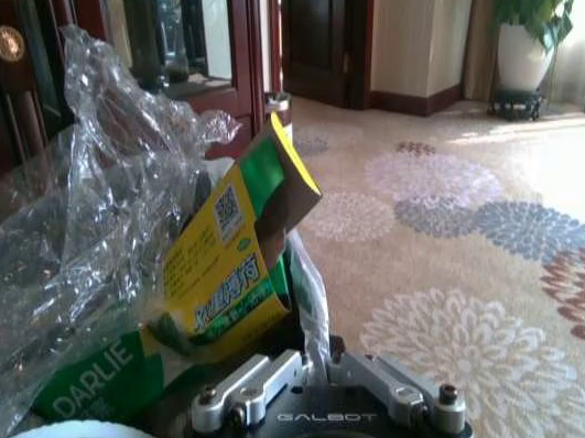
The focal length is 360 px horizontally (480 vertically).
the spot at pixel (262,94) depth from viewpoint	117.5 centimeters
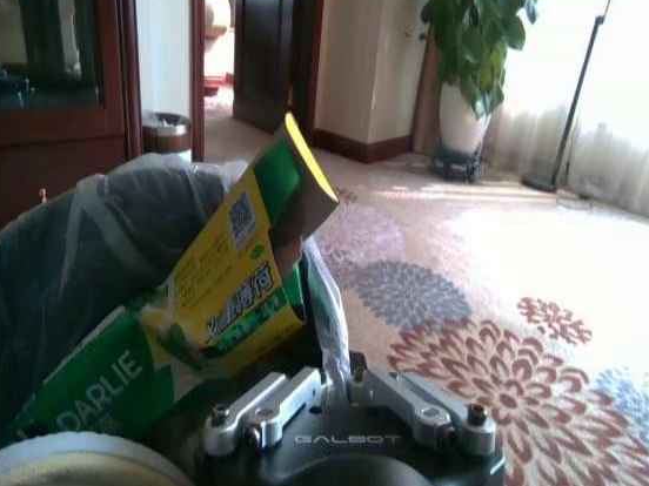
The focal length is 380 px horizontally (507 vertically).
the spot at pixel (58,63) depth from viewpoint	102.3 centimeters
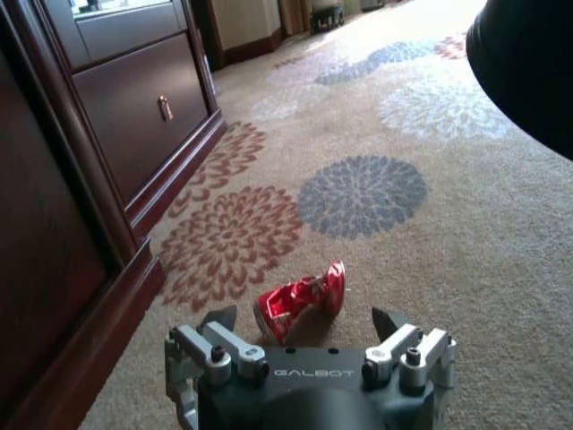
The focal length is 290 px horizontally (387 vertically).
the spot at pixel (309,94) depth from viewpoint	116.2 centimeters
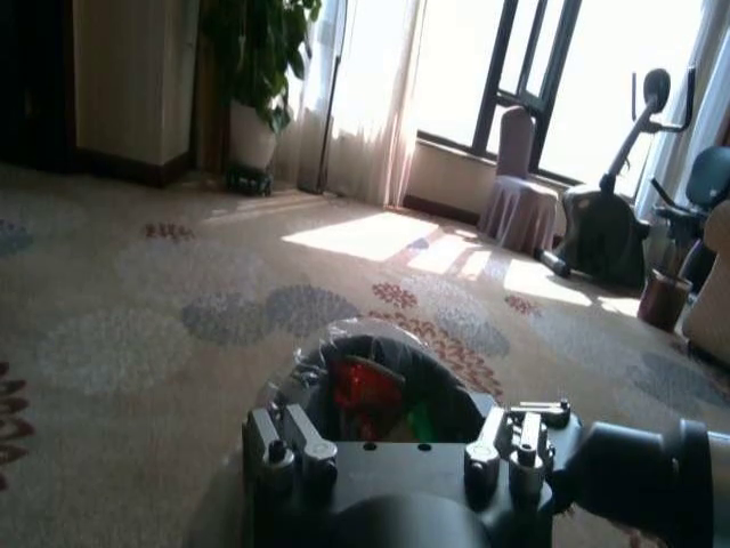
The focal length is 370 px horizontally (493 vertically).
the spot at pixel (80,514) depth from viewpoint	61.1 centimeters
